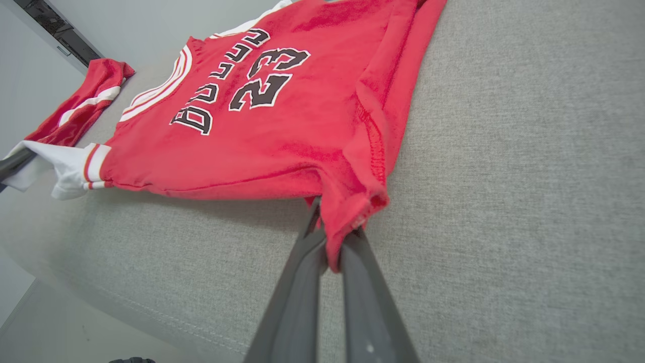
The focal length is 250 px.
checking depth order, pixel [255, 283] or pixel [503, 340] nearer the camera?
pixel [503, 340]
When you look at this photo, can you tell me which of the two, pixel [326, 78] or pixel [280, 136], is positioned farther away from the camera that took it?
pixel [326, 78]
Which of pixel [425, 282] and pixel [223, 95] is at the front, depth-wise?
pixel [425, 282]
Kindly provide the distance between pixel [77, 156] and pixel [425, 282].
approximately 31.6 cm
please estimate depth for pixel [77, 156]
approximately 23.1 cm
